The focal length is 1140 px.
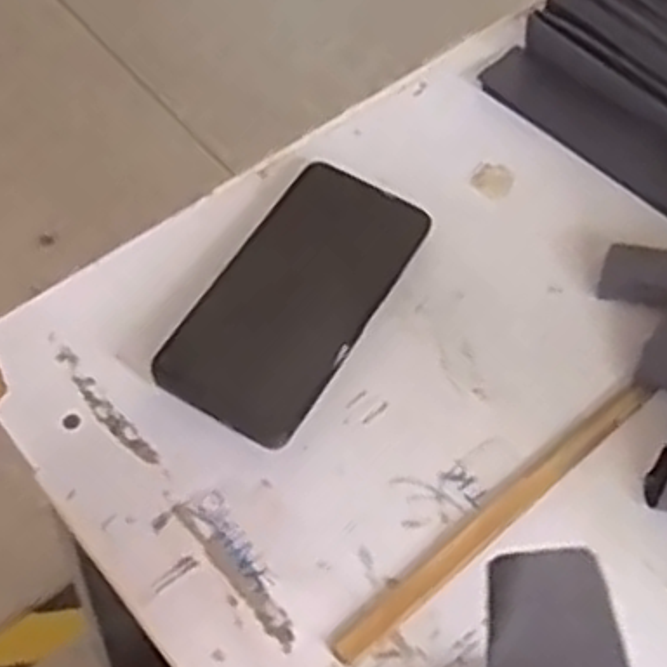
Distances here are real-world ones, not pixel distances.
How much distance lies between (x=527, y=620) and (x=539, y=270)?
311mm

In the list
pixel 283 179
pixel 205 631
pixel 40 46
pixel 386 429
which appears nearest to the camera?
pixel 205 631

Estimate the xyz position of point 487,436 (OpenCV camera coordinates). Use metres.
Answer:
(0.076, 0.051, 0.572)

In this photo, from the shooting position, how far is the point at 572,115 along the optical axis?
684 mm

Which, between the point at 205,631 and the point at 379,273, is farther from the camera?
the point at 379,273

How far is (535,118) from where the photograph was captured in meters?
0.688

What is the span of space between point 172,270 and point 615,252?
0.777ft

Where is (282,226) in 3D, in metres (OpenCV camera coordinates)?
(-0.028, -0.058, 0.613)

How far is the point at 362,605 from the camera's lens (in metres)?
0.524

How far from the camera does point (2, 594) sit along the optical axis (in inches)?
50.94

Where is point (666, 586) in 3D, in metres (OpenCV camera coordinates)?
(0.153, 0.116, 0.533)

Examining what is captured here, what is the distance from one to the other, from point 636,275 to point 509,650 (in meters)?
0.310

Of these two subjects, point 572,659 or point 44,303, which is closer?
point 572,659

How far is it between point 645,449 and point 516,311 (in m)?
0.099

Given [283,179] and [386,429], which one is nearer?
[386,429]

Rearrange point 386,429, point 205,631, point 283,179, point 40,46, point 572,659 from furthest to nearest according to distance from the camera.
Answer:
point 40,46, point 283,179, point 386,429, point 205,631, point 572,659

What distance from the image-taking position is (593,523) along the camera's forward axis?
54.2cm

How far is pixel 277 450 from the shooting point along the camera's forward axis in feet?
1.828

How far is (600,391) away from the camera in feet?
1.937

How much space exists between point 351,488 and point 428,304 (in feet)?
0.366

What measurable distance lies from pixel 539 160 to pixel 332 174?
124mm

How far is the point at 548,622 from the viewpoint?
1.145 feet

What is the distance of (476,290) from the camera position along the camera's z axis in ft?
2.016
